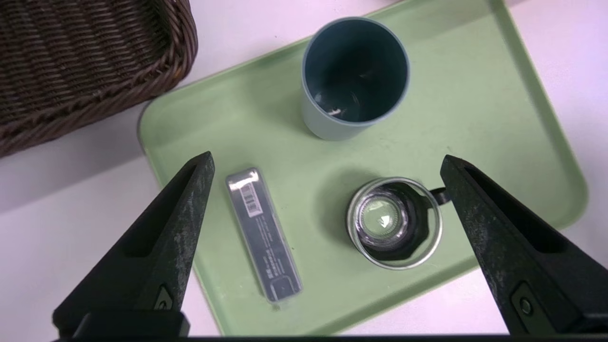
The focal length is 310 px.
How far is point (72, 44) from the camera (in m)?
0.288
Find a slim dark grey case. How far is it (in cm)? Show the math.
Pixel: (263, 232)
Opposite edges: (240, 172), (286, 298)
Apparent span = sqrt((286 - 240)^2 + (298 - 172)^2) = 134 px
True span ≈ 12.2 cm
Distance = focal length * true span / apparent span = 310 * 12.2 / 134 = 28.2 cm
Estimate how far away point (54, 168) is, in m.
0.289
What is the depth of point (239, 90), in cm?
29.9
